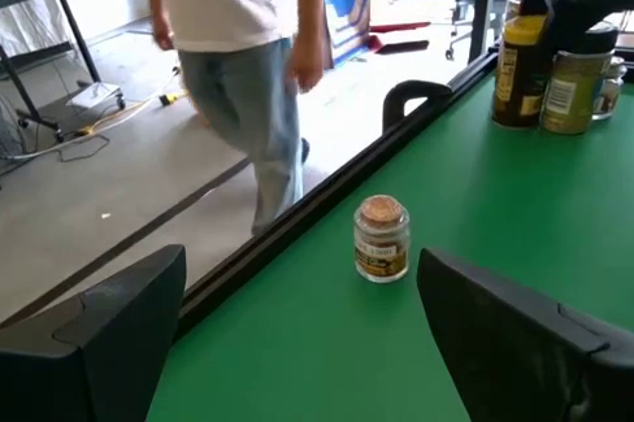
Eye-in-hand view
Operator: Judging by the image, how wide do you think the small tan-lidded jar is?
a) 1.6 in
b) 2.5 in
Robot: a
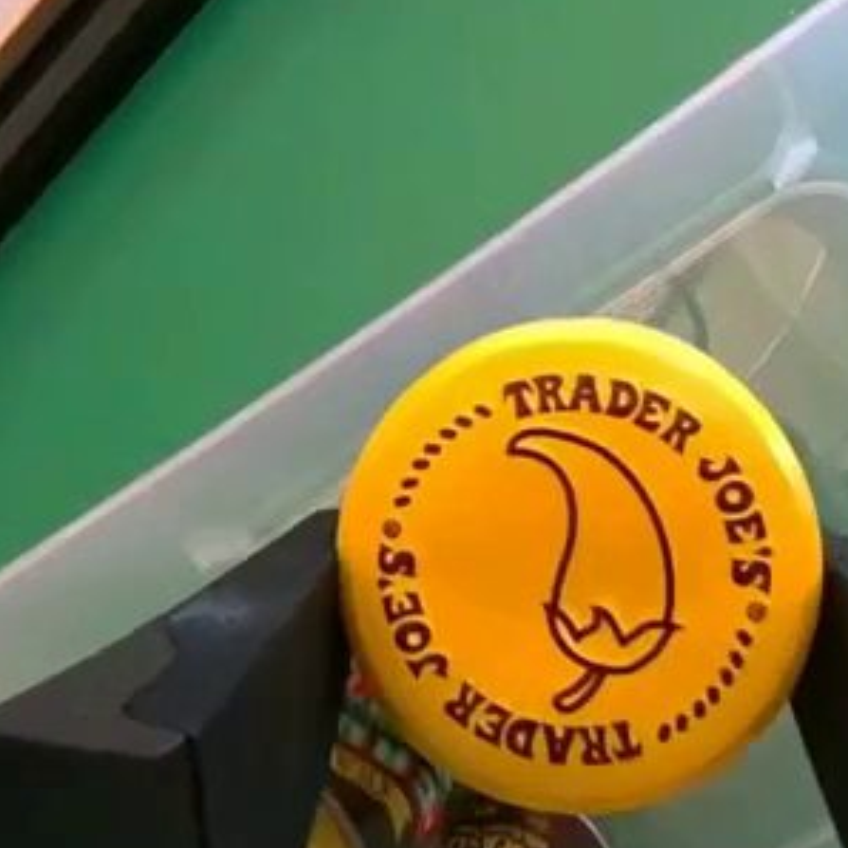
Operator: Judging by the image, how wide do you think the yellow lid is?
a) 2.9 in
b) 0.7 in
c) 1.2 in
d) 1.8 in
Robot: d
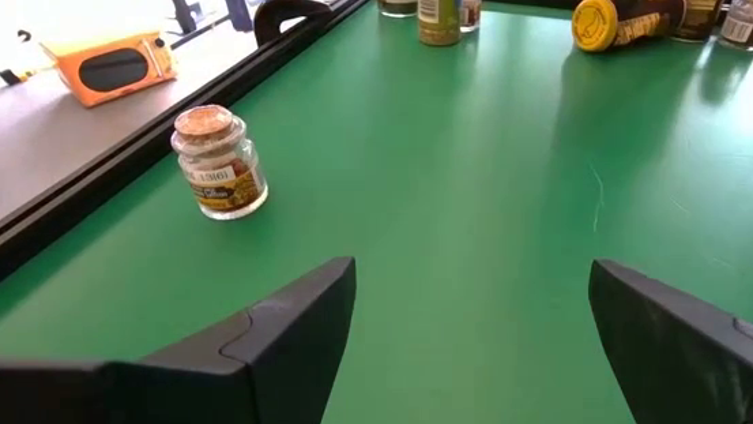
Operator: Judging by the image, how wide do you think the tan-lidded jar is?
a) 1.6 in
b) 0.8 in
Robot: a
